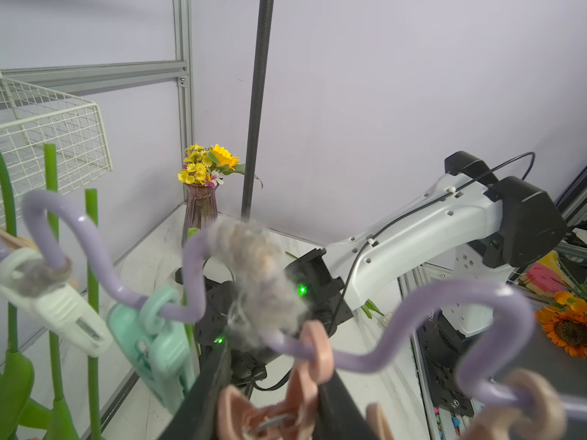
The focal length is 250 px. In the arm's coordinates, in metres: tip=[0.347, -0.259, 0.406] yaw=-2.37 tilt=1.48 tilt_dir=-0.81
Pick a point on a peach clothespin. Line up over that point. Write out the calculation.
Peach clothespin: pixel (284, 420)
Where the gripper would land: (270, 356)
Error right in the picture ≈ 0.004 m
Error up in the picture ≈ -0.020 m
Picture right, in the arm's axes = (cos(yaw), sin(yaw)) = (cos(-2.37), sin(-2.37)) = (-0.717, -0.697)
Picture up, in the arm's axes = (-sin(yaw), cos(yaw)) = (0.697, -0.717)
Move = error right × picture right + error up × picture up = 0.004 × (-0.717, -0.697) + (-0.020) × (0.697, -0.717) = (-0.017, 0.012) m
New position = tip + move = (0.347, -0.259) + (-0.017, 0.012) = (0.330, -0.247) m
Distance to move = √((-0.017)² + 0.012²) = 0.021 m
Lined up to begin with (within 0.02 m)? 0.021 ≥ 0.02, so no
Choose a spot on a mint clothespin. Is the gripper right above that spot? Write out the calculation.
Mint clothespin: pixel (150, 338)
Where the gripper would land: (270, 356)
Error right in the picture ≈ -0.045 m
Error up in the picture ≈ 0.001 m
Picture right, in the arm's axes = (cos(yaw), sin(yaw)) = (cos(-2.37), sin(-2.37)) = (-0.717, -0.697)
Picture up, in the arm's axes = (-sin(yaw), cos(yaw)) = (0.697, -0.717)
Move = error right × picture right + error up × picture up = -0.045 × (-0.717, -0.697) + 0.001 × (0.697, -0.717) = (0.033, 0.031) m
New position = tip + move = (0.347, -0.259) + (0.033, 0.031) = (0.380, -0.228) m
Distance to move = √(0.033² + 0.031²) = 0.045 m
Lined up (within 0.02 m)? 0.045 ≥ 0.02, so no
